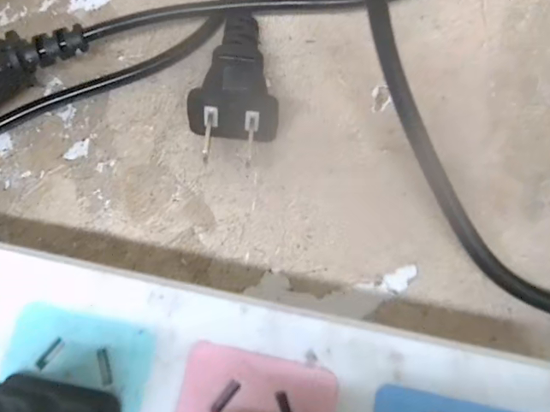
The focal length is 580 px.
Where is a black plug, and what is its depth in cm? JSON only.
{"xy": [230, 103], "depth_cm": 17.3}
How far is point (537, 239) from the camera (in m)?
0.166
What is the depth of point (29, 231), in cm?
17.9
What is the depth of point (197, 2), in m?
0.203
